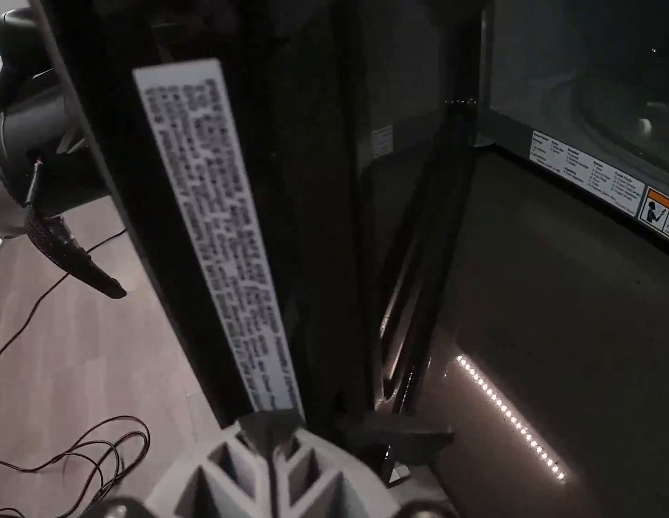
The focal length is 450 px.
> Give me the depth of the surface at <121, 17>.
7.3 cm
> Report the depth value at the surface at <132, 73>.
7.5 cm
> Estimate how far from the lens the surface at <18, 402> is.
133.6 cm
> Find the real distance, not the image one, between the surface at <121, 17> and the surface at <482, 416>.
23.5 cm
